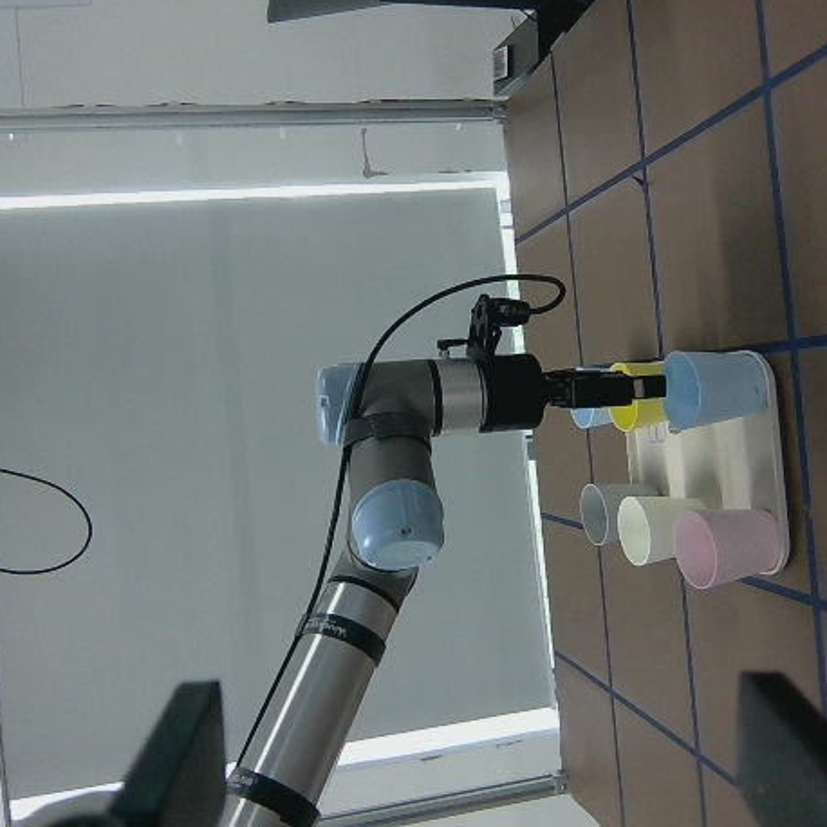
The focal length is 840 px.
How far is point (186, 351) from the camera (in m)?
2.318
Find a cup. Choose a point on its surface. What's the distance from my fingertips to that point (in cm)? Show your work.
Where the fingertips would meet: pixel (475, 696), depth ~ 16.0 cm
Cup: pixel (721, 546), depth ~ 78.0 cm
Forward = object depth - fingertip depth = 78.0 - 16.0 = 62.0 cm
Right of the fingertips ~ 27.4 cm
Down from the fingertips ~ 8.4 cm
Distance = sqrt(forward**2 + right**2 + down**2) = sqrt(62.0**2 + 27.4**2 + 8.4**2) = 68.3 cm
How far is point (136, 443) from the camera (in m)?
2.292
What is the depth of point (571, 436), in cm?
130.7
